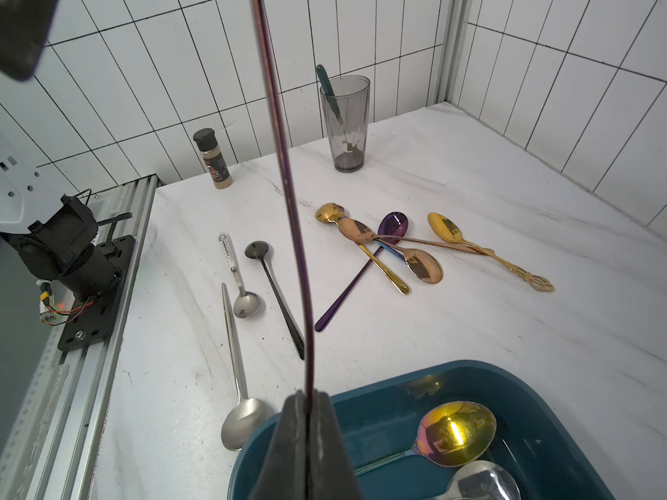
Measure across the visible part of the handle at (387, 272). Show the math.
Physical span ~ 9.5 cm
Endpoints: (359, 244), (407, 292)
Apparent span = sqrt((407 - 359)**2 + (292 - 244)**2) = 68 px
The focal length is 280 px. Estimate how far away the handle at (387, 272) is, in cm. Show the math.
Depth = focal length * physical span / apparent span = 280 * 9.5 / 68 = 39.1 cm
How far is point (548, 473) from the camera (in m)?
0.21
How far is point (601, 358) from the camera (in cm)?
27.5
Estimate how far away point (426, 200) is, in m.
0.46
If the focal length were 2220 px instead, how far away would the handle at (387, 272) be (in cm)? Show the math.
Depth = focal length * physical span / apparent span = 2220 * 9.5 / 68 = 310.1 cm
